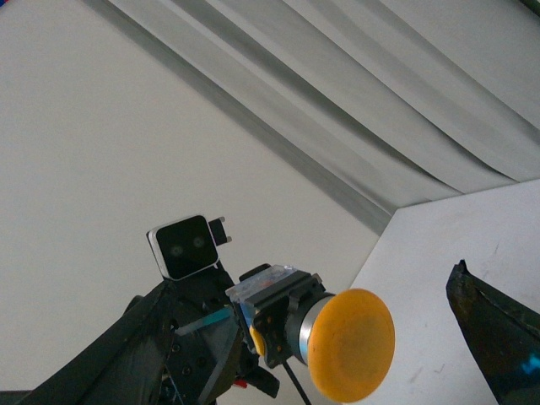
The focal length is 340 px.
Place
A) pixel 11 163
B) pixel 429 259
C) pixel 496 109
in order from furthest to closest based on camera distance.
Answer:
1. pixel 11 163
2. pixel 429 259
3. pixel 496 109

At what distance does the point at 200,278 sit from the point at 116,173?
0.679 metres

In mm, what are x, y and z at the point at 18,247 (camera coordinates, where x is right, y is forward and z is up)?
(-590, 780, -96)

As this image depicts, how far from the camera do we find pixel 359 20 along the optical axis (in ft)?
1.491

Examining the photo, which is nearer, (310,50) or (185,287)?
(185,287)

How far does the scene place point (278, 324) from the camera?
187 mm

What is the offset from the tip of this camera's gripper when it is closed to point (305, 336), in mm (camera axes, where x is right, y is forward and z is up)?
(8, 50, -36)

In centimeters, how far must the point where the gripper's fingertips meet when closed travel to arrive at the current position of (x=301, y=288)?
9.4

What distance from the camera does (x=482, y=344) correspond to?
0.272ft

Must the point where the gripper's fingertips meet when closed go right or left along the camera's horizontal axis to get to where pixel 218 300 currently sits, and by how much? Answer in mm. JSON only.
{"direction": "left", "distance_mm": 45}

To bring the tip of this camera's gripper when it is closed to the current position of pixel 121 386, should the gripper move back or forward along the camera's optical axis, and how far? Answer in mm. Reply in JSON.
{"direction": "back", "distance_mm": 24}

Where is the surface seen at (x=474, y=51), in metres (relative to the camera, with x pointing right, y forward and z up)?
(0.245, 0.400, 0.186)

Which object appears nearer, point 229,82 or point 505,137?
point 505,137

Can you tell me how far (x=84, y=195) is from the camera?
0.813 metres

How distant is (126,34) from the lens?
0.852m

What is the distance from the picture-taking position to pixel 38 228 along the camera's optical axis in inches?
31.12

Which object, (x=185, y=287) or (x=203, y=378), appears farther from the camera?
(x=185, y=287)

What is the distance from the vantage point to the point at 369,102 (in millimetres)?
596

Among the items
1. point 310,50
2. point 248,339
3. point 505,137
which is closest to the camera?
point 248,339

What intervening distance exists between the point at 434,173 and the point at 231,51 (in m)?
0.490

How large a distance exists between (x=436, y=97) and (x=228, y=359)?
0.480 metres

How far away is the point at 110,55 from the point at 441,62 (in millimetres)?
772

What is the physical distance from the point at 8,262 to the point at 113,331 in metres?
0.904

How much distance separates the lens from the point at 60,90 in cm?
81.7

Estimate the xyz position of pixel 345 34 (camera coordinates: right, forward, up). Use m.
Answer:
(0.110, 0.488, 0.253)

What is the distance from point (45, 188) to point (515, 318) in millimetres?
940

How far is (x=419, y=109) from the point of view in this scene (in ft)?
1.778
